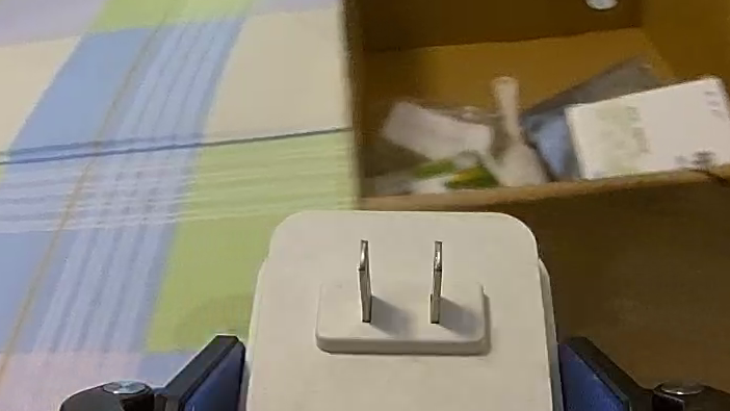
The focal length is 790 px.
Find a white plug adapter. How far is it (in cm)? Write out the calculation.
Pixel: (399, 391)
Opposite edges: (246, 367), (556, 367)
Span in pixels = 556 - 246 = 310 px
Physical span ~ 5.1 cm
Depth = focal length * physical span / span in pixels = 790 * 5.1 / 310 = 13.0 cm
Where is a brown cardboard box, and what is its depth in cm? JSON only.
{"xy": [723, 274], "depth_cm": 24.4}
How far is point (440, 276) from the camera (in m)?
0.129
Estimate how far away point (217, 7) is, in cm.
64.7
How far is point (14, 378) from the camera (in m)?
0.340
